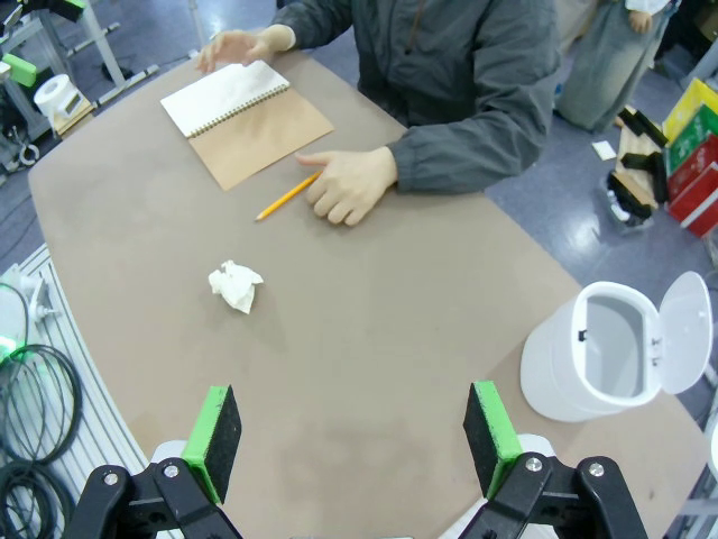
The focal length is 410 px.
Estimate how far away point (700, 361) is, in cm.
26.3
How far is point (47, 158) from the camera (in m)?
0.618
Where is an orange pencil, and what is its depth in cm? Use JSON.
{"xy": [307, 182], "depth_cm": 58.5}
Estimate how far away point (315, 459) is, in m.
0.433
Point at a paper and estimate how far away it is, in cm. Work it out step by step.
Pixel: (232, 281)
Edges: (226, 301), (242, 266)
Size in the image = sqrt((242 - 226)^2 + (301 - 266)^2) = 38 px
Real size: about 4.9 cm
Distance = focal length * real size / size in the image = 410 * 4.9 / 38 = 52.9 cm
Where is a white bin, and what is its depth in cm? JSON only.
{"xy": [607, 350], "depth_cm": 45.4}
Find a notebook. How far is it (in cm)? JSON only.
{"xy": [242, 117], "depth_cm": 64.4}
